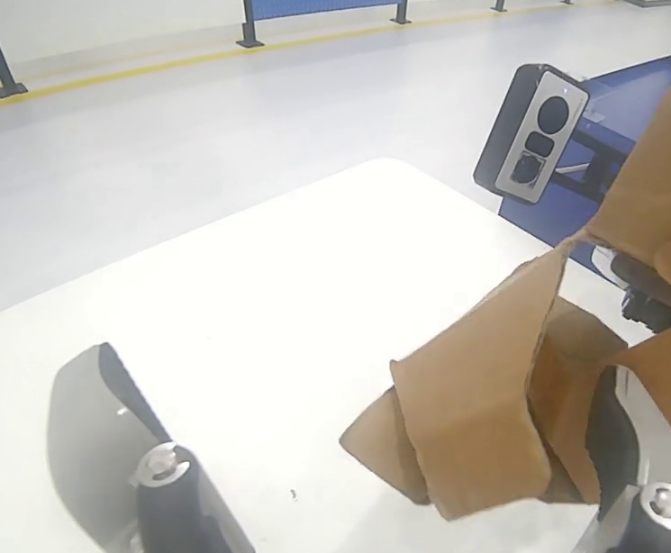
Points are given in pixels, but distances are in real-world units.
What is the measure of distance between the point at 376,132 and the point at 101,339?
2149 mm

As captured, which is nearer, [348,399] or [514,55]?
[348,399]

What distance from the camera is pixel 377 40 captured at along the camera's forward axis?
3.52 meters

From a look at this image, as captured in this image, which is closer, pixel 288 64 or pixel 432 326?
pixel 432 326

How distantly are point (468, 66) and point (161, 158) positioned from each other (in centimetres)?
228.7

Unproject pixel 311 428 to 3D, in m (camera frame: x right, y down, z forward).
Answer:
(-0.025, 0.148, 0.415)

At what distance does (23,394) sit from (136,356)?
0.352ft

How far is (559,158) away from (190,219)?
5.728 feet

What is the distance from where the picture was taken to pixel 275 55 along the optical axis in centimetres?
321.3

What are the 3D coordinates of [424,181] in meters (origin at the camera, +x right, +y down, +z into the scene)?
(0.154, -0.163, 0.763)

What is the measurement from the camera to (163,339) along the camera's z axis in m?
0.50

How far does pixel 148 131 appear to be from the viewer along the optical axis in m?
2.36

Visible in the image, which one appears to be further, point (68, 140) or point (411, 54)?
point (411, 54)

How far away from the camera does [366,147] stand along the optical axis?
2.31m

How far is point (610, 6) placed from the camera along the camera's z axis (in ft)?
16.48

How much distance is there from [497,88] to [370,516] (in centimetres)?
320.8

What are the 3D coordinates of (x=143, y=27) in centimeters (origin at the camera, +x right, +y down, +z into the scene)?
(-113.0, -146.9, 294.7)

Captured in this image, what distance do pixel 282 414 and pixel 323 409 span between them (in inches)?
1.62

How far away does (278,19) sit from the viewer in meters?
3.36

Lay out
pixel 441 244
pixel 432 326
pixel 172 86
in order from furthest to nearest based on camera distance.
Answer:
pixel 172 86, pixel 441 244, pixel 432 326

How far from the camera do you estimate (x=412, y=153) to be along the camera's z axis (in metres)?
2.29

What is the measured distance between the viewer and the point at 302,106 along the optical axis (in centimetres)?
263.2

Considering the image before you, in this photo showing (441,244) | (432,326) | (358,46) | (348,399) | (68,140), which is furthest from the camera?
(358,46)
